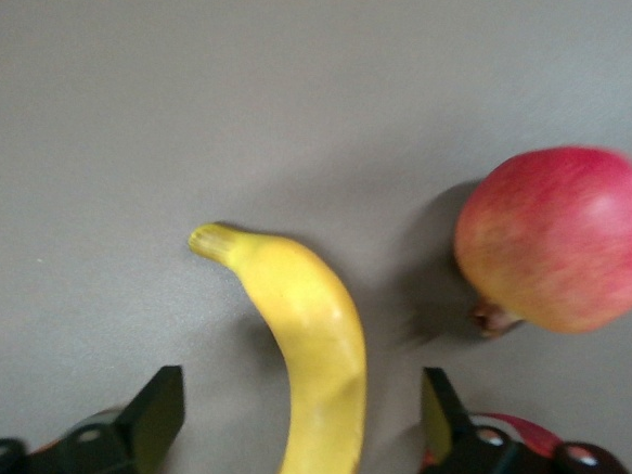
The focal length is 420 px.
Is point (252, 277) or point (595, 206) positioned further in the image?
point (252, 277)

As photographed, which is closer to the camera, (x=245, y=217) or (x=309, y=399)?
(x=309, y=399)

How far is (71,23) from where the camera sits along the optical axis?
0.22 m

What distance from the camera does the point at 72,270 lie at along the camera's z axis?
217mm

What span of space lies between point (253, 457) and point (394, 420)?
0.241ft

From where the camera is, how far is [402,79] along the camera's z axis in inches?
8.43

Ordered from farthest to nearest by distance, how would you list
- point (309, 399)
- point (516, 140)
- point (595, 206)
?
point (516, 140) → point (309, 399) → point (595, 206)

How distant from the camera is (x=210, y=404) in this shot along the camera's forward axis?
0.703 feet

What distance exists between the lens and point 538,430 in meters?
0.18

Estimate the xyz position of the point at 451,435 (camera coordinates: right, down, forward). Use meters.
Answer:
(0.038, 0.055, 0.115)

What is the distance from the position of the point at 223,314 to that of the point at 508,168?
150 mm

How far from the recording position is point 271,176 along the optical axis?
216mm

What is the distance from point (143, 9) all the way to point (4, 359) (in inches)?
7.62

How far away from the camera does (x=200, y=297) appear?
216mm

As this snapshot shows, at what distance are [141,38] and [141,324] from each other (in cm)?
14.8

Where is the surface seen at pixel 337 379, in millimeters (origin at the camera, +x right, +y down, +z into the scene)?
(9, 59, 175)

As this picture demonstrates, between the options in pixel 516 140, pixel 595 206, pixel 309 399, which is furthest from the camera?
pixel 516 140

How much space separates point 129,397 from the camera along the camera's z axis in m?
0.21

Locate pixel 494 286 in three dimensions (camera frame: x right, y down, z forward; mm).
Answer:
(70, 19, 161)

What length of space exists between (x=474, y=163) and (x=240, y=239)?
12.3 centimetres

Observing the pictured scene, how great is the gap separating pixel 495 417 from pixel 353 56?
19.4 cm

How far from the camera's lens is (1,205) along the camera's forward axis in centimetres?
21.9

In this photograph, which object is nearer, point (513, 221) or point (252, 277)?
point (513, 221)
